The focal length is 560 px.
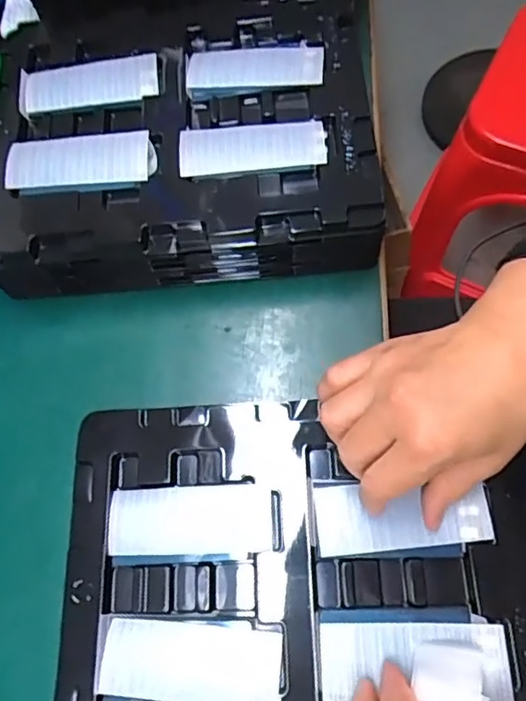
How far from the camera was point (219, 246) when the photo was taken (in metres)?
0.376

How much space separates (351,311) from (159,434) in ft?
0.527

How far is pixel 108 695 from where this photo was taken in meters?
0.310

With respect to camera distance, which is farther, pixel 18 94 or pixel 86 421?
pixel 18 94

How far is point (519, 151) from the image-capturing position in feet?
2.469

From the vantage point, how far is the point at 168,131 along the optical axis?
39.8 cm

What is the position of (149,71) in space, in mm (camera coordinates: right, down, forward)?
(-84, -208, 420)

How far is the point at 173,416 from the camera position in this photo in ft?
1.221

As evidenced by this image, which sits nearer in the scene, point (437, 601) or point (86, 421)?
point (437, 601)

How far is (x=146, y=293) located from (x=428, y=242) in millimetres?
719

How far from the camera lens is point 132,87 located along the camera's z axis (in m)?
0.421

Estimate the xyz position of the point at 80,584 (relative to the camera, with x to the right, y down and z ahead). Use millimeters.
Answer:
(-108, 138, 333)

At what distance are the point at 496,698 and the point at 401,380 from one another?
6.91 inches

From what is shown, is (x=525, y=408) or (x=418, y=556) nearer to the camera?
(x=525, y=408)

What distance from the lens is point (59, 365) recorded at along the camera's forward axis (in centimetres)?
39.7

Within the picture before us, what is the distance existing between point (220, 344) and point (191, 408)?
0.172ft

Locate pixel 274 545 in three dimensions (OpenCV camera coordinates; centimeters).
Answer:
(0.7, 11.5, 33.3)

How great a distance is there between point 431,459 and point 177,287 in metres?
0.229

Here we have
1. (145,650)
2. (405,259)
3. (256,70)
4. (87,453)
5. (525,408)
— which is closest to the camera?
(525,408)

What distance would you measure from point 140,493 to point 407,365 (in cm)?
18.1

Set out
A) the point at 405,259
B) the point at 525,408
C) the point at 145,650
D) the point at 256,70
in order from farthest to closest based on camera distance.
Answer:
the point at 405,259 > the point at 256,70 > the point at 145,650 > the point at 525,408

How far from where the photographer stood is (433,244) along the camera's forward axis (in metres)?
1.001

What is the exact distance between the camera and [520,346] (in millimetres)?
283
